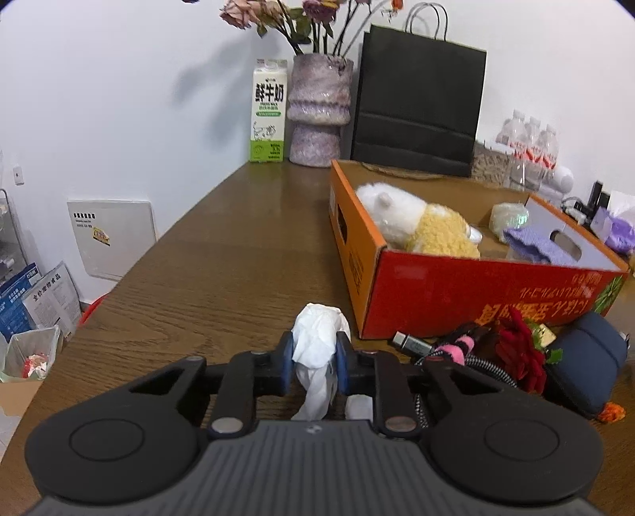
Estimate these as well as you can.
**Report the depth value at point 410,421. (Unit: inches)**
Around 2.4 inches

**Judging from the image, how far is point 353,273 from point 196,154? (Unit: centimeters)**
Around 67.7 centimeters

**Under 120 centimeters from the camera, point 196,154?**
Yes

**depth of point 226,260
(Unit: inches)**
Around 10.8 inches

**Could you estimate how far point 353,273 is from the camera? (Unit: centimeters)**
Around 22.6 centimeters

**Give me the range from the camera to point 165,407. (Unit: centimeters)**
Around 6.0 centimeters

